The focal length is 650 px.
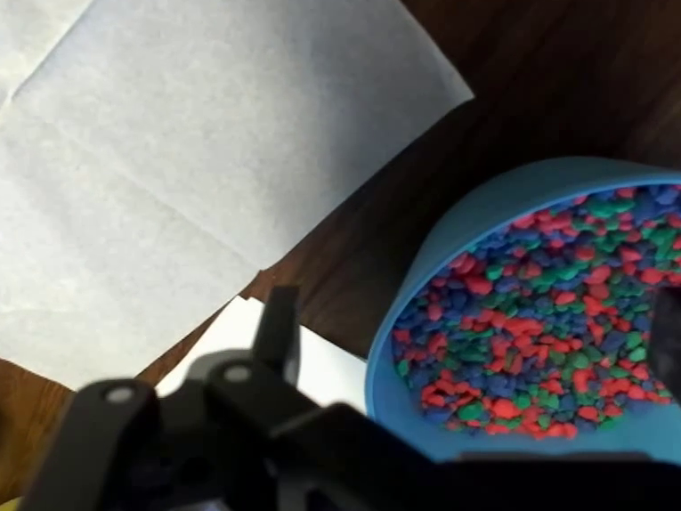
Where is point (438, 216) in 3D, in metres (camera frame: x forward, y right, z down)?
(0.278, 0.042, -0.017)

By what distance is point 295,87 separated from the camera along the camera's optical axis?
237 mm

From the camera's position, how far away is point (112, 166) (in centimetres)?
25.1

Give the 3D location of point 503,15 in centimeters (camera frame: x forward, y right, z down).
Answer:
(22.6, 5.7, -8.4)

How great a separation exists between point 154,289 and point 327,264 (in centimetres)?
7.7

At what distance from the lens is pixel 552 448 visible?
1.031 feet

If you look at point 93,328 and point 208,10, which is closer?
point 208,10

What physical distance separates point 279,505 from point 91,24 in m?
0.181

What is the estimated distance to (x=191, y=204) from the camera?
26.4 cm

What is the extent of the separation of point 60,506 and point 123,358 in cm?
24.1

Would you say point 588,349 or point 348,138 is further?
point 588,349

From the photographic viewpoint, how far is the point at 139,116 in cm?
24.0

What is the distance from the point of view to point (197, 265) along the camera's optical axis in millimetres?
283

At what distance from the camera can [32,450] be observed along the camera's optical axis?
35.3cm

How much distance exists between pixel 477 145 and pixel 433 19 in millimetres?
55

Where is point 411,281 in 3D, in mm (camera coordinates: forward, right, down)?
(216, 24, 9)

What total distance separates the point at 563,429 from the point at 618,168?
14.7 centimetres

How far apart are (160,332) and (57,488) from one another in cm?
22.3

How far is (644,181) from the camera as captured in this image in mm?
193

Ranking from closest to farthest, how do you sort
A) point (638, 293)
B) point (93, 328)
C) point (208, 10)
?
point (208, 10)
point (638, 293)
point (93, 328)

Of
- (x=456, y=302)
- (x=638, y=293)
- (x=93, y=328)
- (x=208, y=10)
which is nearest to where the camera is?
(x=208, y=10)

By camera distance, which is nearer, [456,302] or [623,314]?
[456,302]

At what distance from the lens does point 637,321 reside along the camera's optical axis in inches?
11.11
